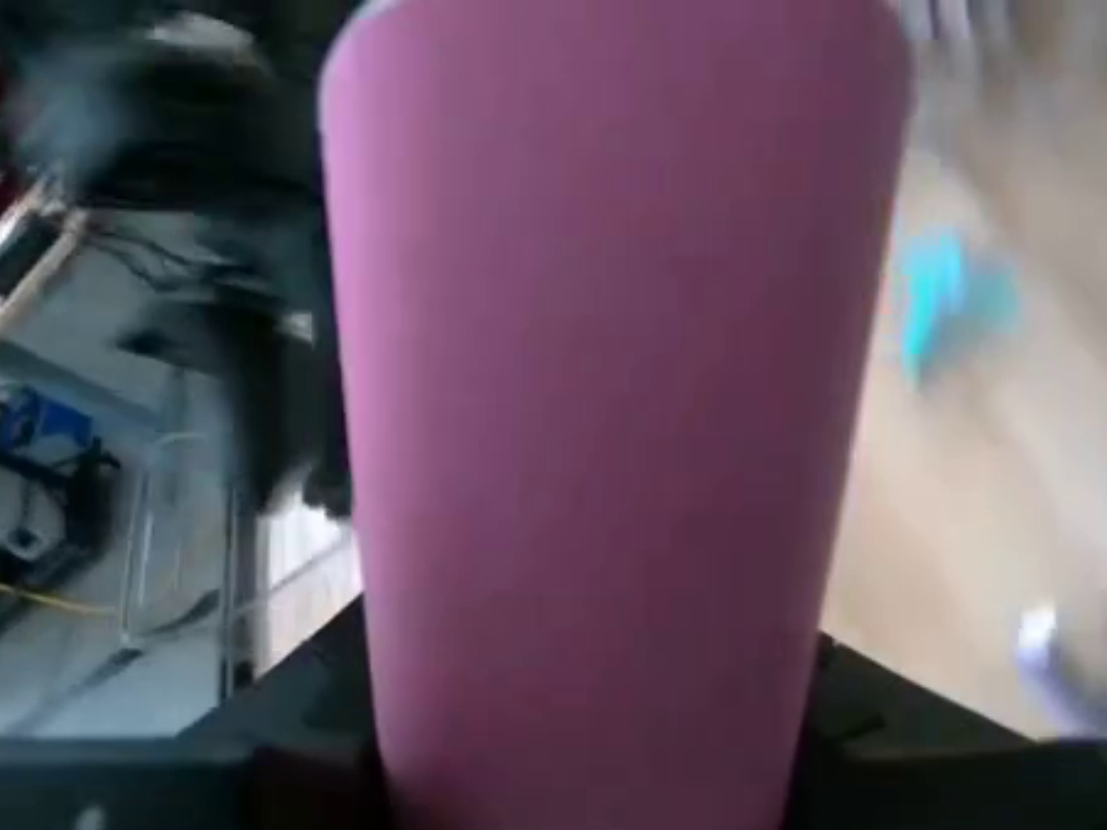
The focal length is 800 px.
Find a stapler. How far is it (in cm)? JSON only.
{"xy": [605, 701], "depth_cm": 5.5}
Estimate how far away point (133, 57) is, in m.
0.21
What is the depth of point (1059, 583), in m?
0.29
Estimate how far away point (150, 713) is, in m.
2.35
